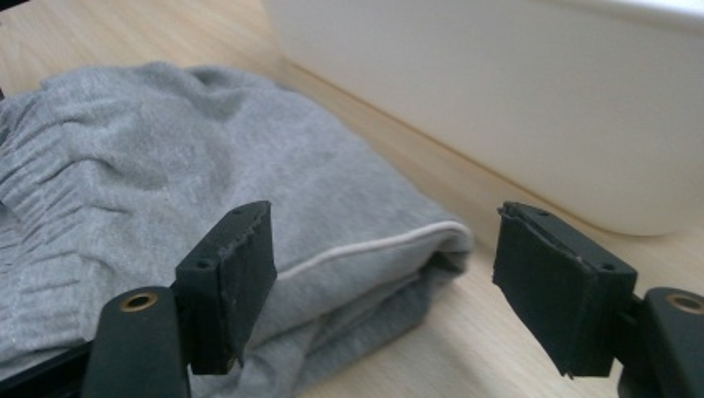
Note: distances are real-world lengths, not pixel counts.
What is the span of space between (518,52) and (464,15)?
0.022m

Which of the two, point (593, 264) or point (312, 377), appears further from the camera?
point (312, 377)

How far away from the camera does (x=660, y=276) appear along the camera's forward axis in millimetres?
141

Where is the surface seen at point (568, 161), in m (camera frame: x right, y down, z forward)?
(0.082, -0.014, 0.135)

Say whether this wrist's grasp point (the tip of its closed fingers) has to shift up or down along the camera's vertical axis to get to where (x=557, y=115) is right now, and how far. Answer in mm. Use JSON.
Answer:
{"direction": "up", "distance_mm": 38}

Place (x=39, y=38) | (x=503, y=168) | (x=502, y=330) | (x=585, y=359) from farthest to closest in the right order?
1. (x=39, y=38)
2. (x=503, y=168)
3. (x=502, y=330)
4. (x=585, y=359)

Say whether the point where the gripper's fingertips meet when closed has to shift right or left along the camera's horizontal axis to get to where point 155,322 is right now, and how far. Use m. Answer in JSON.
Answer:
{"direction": "left", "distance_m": 0.041}

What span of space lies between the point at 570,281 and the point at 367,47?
0.138m

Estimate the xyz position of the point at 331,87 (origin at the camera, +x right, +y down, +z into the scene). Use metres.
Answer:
(-0.012, -0.073, 0.232)

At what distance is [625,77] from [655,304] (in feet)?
0.223

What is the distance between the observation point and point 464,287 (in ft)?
0.465

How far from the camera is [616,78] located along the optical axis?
0.101 meters

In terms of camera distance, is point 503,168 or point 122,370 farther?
point 503,168

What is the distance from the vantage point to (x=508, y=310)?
139 mm

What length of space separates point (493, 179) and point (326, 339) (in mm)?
112

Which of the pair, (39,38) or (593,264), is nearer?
(593,264)

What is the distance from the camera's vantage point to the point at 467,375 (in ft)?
0.418

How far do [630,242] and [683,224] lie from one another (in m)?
0.019

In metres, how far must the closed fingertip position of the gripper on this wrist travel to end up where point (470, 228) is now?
0.067

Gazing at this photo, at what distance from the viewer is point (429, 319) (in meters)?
0.136

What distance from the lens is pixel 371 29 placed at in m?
0.160

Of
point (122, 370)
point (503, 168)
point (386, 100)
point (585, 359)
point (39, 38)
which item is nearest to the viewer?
point (122, 370)

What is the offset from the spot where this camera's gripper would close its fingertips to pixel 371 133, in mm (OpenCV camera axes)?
(3, -46, 90)

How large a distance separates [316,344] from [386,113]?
5.30 inches

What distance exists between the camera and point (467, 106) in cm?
15.3

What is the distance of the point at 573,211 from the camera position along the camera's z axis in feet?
0.501

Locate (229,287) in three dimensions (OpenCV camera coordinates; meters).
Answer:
(-0.023, 0.017, 0.069)
